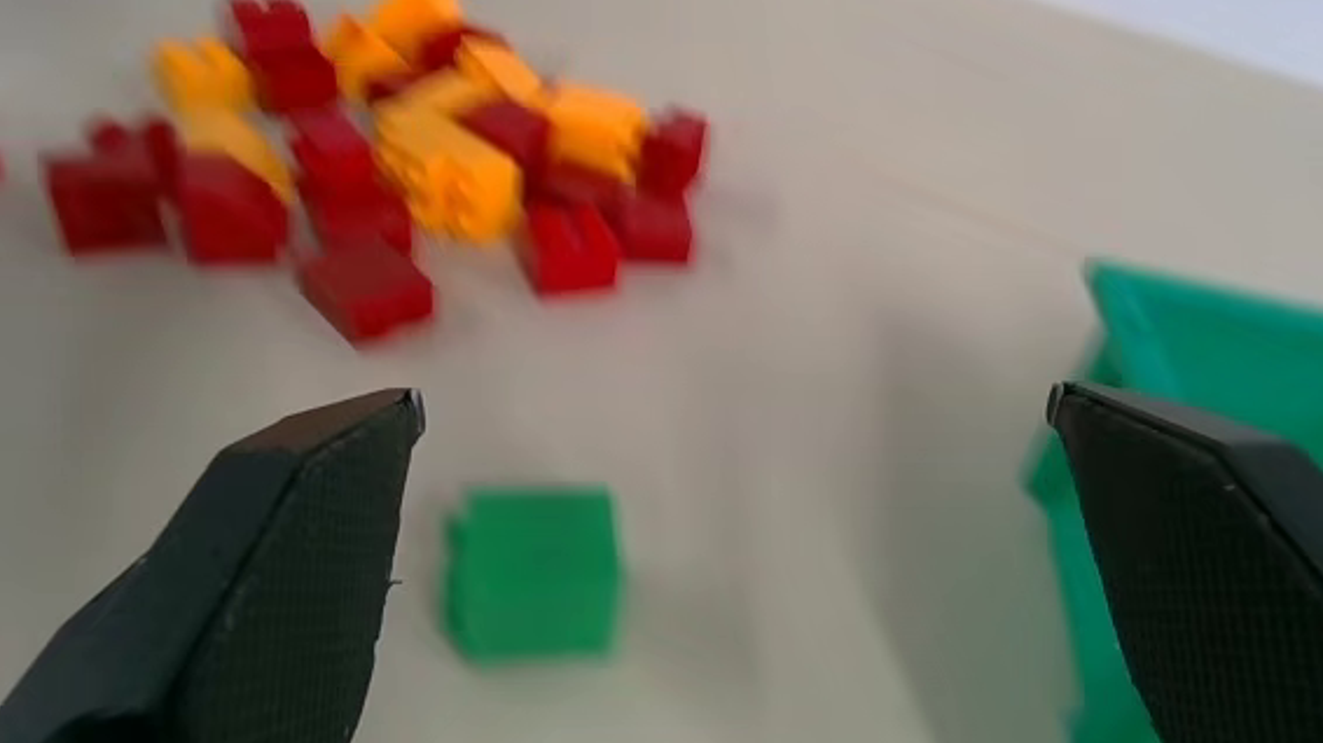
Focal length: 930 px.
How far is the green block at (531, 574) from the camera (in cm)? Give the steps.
True span ~ 4.3 cm
Opposite edges: (531, 487), (531, 660)
Apparent span = 660 - 487 = 173 px
Distance = focal length * true span / apparent span = 930 * 4.3 / 173 = 23.1 cm
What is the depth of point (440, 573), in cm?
24.2
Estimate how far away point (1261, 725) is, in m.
0.07
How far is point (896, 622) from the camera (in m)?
0.25
